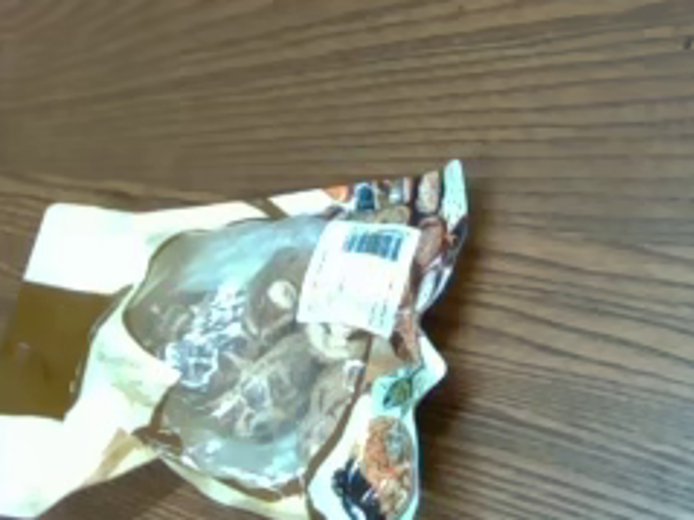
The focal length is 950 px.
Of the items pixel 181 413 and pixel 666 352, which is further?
pixel 181 413

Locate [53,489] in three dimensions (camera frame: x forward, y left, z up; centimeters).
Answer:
(40.4, 12.5, -9.8)

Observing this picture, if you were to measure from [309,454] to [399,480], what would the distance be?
1.38 inches

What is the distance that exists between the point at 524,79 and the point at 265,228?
0.127 meters

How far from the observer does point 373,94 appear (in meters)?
0.433

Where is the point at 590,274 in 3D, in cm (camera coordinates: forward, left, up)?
(35.1, -9.1, -0.5)

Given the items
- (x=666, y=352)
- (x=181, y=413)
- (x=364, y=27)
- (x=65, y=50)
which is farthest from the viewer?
(x=65, y=50)

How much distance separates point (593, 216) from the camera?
35.8 cm

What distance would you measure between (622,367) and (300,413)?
118 mm

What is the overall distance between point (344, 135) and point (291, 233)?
0.208ft

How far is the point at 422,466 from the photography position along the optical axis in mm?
360

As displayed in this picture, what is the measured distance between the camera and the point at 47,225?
49.3 cm

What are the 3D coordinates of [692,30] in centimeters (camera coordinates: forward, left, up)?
(36.3, -13.5, 8.9)

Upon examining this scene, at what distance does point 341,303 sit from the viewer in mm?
360

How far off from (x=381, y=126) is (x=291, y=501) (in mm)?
174

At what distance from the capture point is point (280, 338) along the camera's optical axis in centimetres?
37.0

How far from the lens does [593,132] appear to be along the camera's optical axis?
1.213 ft

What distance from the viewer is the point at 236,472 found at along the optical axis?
351 mm

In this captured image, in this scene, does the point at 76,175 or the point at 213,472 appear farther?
the point at 76,175

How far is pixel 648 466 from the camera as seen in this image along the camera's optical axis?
1.047 ft

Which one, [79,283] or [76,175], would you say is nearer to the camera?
[79,283]

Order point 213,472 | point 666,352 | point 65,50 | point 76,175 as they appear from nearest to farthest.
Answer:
point 666,352 < point 213,472 < point 76,175 < point 65,50

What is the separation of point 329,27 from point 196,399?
7.68 inches
